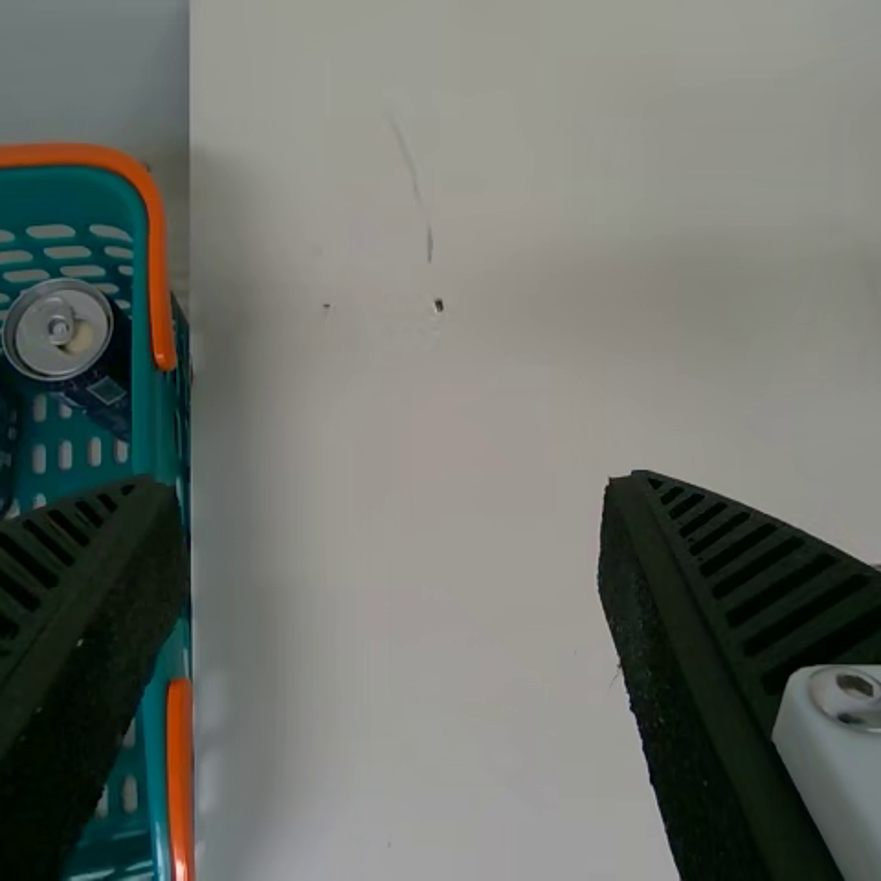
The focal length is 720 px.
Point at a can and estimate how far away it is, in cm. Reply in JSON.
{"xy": [66, 338], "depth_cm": 34.8}
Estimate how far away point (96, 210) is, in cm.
35.9
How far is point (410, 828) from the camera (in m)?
0.303
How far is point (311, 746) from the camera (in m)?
0.312
